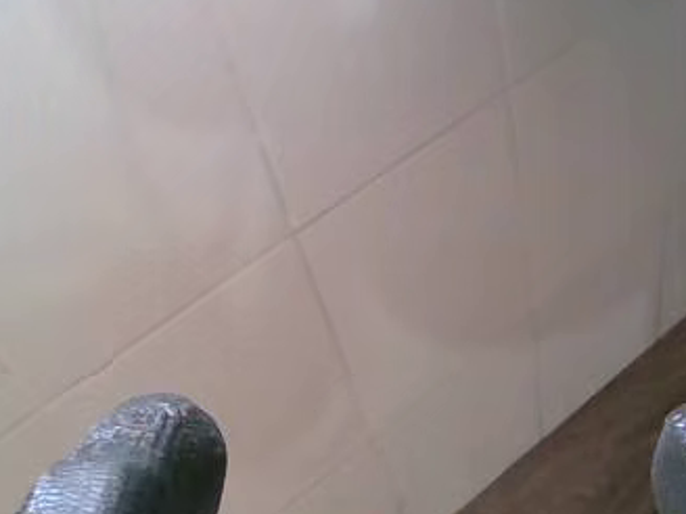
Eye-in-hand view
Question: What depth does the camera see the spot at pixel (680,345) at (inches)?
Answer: The z-distance from the camera to the spot at pixel (680,345) is 35 inches.

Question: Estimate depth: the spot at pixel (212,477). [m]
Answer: The depth of the spot at pixel (212,477) is 0.10 meters.

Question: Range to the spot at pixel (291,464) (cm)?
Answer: The camera sees the spot at pixel (291,464) at a depth of 63 centimeters.

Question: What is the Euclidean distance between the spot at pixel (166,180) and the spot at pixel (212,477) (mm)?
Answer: The distance of the spot at pixel (166,180) from the spot at pixel (212,477) is about 390 millimeters.

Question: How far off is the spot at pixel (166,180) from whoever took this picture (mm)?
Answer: In this image, the depth of the spot at pixel (166,180) is roughly 472 millimeters.

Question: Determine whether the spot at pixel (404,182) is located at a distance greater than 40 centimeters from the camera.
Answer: Yep

